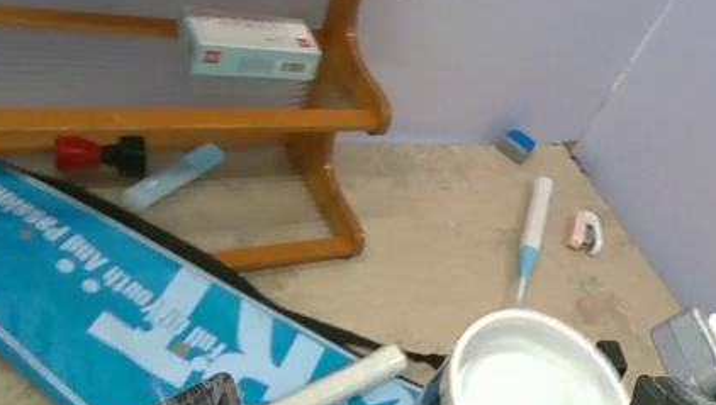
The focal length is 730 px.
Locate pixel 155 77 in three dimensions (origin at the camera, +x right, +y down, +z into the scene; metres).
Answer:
(-0.179, -0.112, 0.716)

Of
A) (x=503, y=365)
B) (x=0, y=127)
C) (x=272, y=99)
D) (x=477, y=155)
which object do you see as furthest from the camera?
(x=477, y=155)

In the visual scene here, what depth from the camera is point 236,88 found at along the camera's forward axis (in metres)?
0.699

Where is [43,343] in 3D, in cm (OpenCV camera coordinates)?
(-23.0, 10.6, 58.1)

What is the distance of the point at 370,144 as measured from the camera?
37.20 inches

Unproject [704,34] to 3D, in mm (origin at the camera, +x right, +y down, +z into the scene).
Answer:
(462, -227, 931)

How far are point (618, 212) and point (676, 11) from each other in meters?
0.298

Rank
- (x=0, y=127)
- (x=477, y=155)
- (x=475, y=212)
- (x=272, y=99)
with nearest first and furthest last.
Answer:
(x=0, y=127), (x=272, y=99), (x=475, y=212), (x=477, y=155)

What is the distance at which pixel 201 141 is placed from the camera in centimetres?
80.4

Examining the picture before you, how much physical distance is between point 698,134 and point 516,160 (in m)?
0.253

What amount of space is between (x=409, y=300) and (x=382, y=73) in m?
0.277

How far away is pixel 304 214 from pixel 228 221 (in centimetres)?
8.5

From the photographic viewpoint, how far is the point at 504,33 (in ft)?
2.972

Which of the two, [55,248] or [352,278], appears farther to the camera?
[352,278]

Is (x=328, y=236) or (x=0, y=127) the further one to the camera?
(x=328, y=236)

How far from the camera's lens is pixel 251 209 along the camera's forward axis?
0.793 m

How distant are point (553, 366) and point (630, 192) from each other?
88.8 centimetres

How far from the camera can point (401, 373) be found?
2.250 ft

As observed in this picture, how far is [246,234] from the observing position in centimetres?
76.5

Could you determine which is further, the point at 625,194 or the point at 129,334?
the point at 625,194

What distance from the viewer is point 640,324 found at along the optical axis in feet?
2.829

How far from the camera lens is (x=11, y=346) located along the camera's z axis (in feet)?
1.884

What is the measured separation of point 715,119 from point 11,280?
81.4 centimetres
